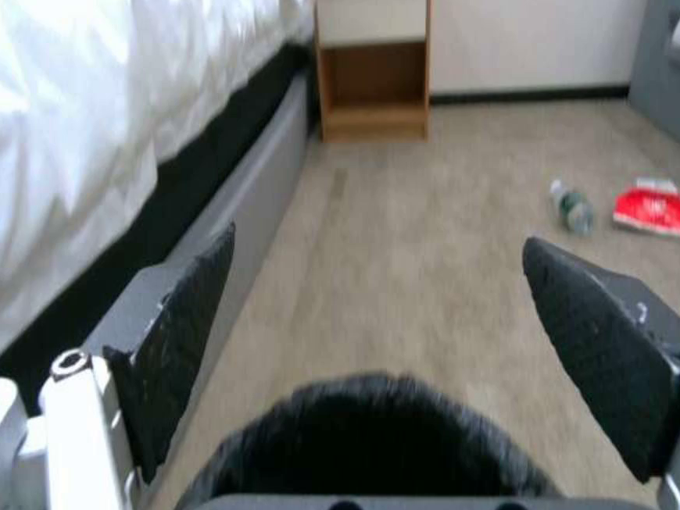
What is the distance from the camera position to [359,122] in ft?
4.744

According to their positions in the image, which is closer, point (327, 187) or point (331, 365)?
point (331, 365)

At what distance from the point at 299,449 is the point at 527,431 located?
428 millimetres

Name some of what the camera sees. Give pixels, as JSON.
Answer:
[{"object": "black bag", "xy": [365, 444]}]

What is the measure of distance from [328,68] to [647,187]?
1071 mm

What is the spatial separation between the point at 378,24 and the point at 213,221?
86.9 centimetres

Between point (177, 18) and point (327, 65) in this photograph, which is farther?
point (327, 65)

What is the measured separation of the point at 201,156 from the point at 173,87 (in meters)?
0.178

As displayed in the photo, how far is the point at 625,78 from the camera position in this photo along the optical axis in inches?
59.91

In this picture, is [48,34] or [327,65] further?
[327,65]

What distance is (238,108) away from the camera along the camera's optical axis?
0.906 metres

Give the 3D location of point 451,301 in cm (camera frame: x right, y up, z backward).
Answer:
(23.3, -7.3, -79.2)

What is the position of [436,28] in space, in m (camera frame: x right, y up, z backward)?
(0.401, 0.704, -1.560)

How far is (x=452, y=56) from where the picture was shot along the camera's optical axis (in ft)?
5.233

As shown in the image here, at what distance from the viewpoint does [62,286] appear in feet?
1.301

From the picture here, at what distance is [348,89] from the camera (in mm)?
1663

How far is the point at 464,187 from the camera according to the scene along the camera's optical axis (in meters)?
1.135

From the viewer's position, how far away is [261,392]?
667 millimetres
